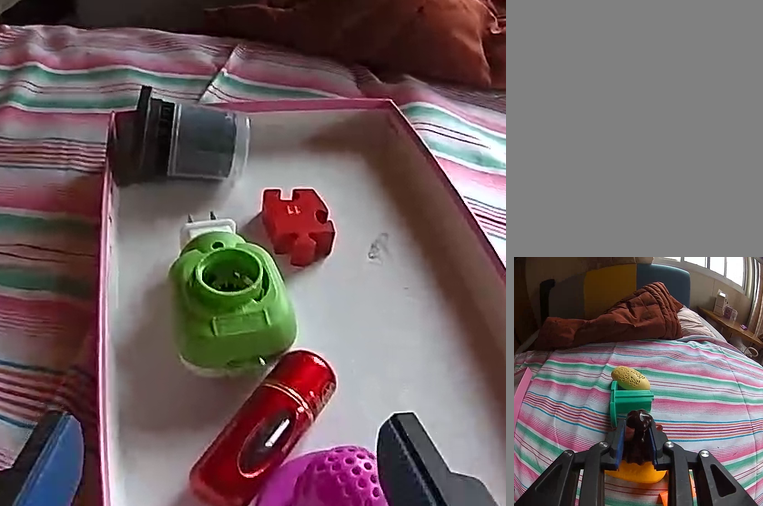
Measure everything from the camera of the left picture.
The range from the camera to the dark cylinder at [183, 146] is 31 centimetres.
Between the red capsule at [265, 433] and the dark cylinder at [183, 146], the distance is 17 centimetres.
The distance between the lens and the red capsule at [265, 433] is 20 centimetres.
